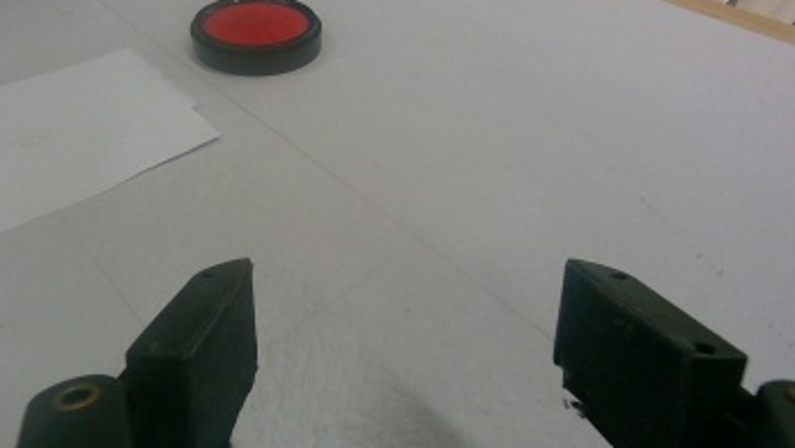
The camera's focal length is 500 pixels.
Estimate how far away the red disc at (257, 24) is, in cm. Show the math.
Real size ≈ 5.5 cm
Edge pixels: (205, 24), (309, 24)
Size in pixels = 309 - 205 = 104 px
Depth = focal length × real size / size in pixels = 500 × 5.5 / 104 = 26.4 cm
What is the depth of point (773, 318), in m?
0.165
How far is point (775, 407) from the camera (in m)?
0.061
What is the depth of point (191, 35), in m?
0.256
